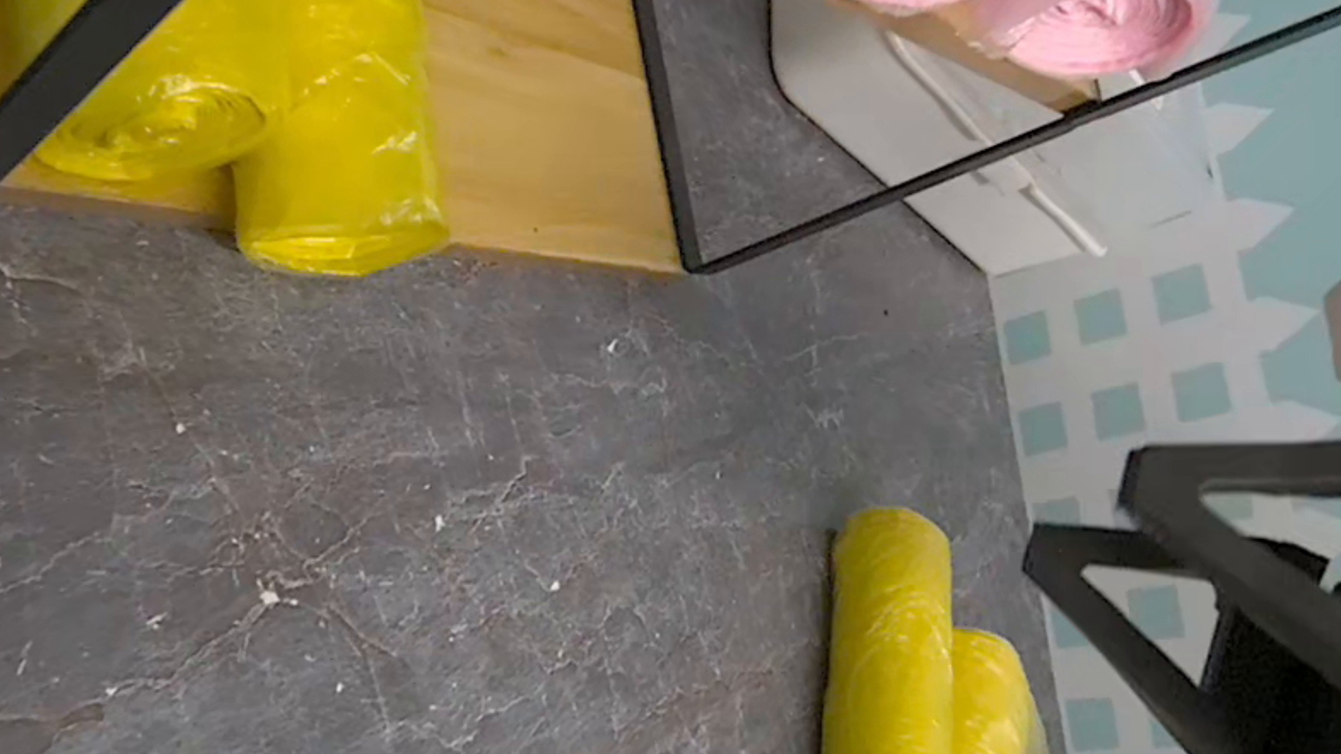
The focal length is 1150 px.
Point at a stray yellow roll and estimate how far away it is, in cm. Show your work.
Location: (889, 636)
Edges: (828, 687), (952, 690)
Size in the image = sqrt((952 - 828)^2 + (690 - 687)^2) = 124 px
True size ≈ 4.8 cm
Distance from the camera = focal length * true size / size in the image = 1150 * 4.8 / 124 = 44.5 cm
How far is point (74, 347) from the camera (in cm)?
27.8
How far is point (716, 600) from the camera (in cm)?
43.8
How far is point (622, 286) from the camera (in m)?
0.439
